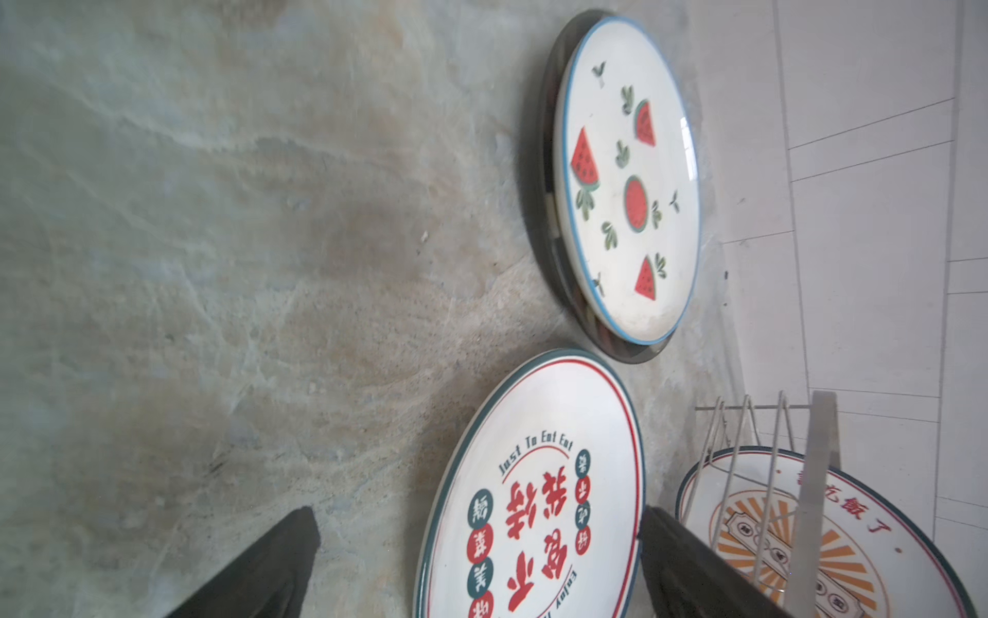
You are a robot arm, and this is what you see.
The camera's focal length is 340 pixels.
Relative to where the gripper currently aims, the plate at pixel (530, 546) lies 3.3 cm to the right and 11.2 cm down.
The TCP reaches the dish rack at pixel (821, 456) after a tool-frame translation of 27.8 cm to the right, 11.9 cm down and 13.9 cm forward.
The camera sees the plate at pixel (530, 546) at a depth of 20.6 cm.
